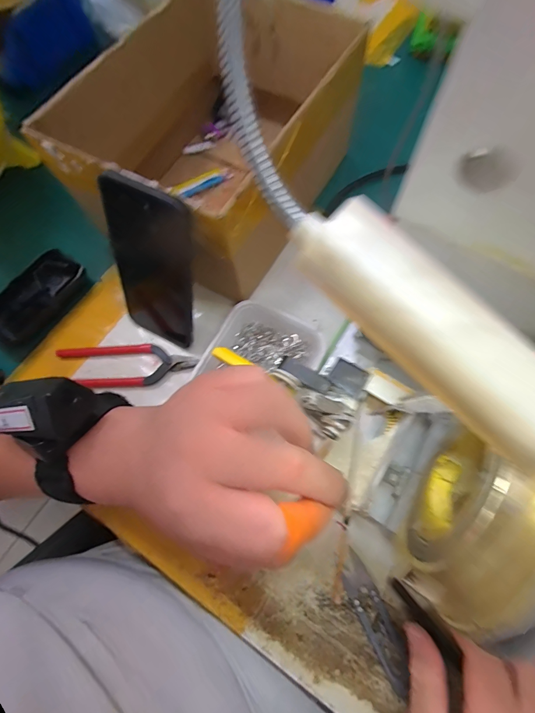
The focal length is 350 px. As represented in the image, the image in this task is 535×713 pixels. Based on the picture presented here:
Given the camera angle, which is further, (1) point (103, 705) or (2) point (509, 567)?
(1) point (103, 705)

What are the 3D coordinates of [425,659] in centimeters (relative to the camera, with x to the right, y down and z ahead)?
(10.8, 20.5, 24.4)

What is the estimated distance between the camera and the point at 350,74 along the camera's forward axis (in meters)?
0.315

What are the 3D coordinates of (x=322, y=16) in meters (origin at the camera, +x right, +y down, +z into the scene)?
(0.056, -0.340, 0.330)

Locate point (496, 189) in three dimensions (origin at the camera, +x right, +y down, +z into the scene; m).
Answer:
(0.097, -0.071, 0.140)

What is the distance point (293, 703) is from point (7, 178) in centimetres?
63.3

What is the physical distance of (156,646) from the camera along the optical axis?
0.951 feet

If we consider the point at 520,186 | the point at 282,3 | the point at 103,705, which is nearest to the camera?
the point at 520,186

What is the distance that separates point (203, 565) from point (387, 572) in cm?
15.5

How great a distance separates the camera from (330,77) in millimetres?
287

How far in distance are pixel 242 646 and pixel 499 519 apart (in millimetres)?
278

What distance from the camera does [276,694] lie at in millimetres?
301

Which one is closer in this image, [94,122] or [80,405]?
[80,405]

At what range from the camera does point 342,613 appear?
0.294 meters

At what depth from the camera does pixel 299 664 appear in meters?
0.288

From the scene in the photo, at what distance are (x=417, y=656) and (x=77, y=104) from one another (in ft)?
1.667

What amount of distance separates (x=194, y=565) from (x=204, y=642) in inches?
2.33

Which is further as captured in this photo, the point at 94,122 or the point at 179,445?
the point at 94,122

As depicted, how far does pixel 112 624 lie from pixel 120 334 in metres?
0.254

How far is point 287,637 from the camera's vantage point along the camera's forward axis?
29.3 cm

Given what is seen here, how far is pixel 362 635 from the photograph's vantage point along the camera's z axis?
0.946ft

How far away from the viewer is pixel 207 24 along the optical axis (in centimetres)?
37.8

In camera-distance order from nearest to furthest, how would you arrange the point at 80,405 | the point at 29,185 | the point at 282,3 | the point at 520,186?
the point at 520,186
the point at 80,405
the point at 282,3
the point at 29,185
